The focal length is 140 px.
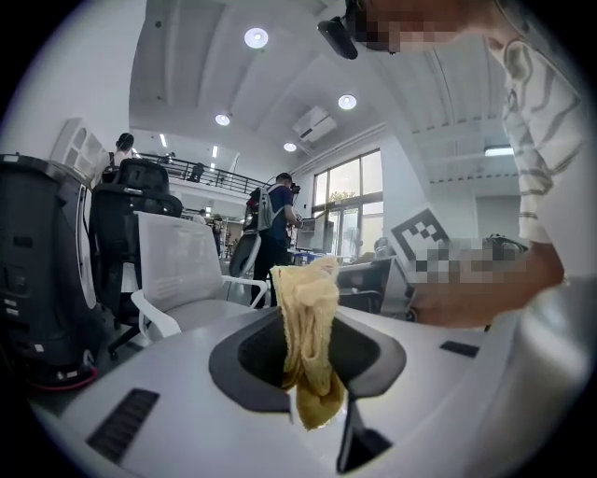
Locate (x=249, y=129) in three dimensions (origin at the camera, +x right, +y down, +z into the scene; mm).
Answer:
(-2201, -4600, 4962)

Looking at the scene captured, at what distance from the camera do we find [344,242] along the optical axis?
16.478 feet

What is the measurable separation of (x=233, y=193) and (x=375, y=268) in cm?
597.4

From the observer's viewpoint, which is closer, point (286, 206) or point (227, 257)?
point (286, 206)

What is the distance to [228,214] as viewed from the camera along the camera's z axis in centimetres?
567.8

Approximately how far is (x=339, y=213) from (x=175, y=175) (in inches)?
252.24

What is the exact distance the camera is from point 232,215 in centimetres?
577.3

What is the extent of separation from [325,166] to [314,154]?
715 mm

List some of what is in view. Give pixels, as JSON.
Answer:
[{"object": "cloth", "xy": [308, 318]}]

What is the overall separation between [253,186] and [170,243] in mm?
6009

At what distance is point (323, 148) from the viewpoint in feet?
17.35

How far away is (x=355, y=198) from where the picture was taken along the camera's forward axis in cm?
472.7

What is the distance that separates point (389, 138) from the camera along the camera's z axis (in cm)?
340.5

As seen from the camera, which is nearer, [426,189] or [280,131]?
[426,189]

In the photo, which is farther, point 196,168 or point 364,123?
point 196,168

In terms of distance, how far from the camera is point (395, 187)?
3343 mm

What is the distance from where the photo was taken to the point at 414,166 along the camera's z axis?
1.94 m

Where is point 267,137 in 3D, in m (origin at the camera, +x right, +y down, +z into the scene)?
(-1.503, -4.412, 5.420)
